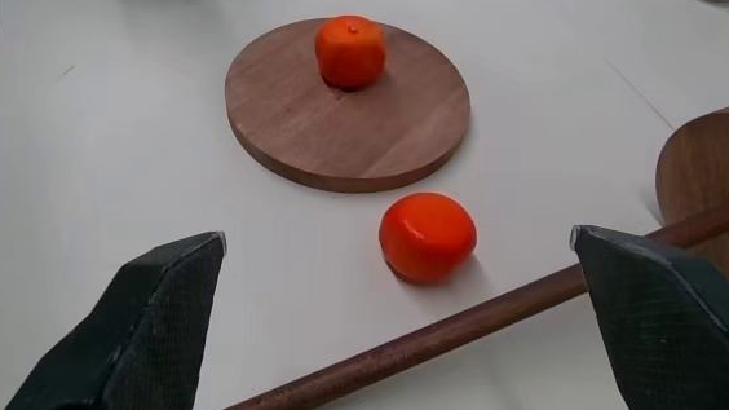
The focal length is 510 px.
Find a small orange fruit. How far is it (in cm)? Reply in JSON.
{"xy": [425, 232], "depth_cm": 21.1}
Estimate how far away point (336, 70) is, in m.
0.281
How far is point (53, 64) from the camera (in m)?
0.298
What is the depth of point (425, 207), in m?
0.220
